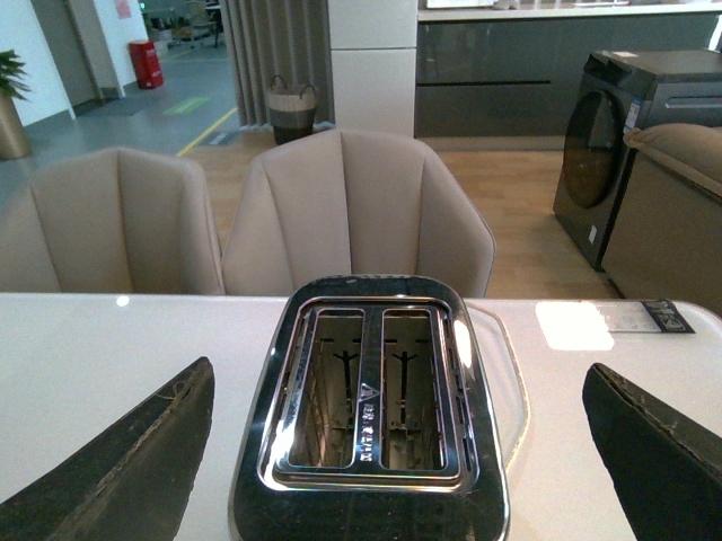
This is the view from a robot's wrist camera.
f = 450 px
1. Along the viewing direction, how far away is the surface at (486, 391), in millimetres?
289
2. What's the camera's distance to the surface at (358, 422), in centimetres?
26.7
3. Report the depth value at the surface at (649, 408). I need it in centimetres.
8.2
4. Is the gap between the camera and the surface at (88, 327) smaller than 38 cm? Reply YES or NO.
NO
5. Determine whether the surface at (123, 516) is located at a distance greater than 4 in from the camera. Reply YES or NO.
NO
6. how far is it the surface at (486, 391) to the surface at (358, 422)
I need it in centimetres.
8.7
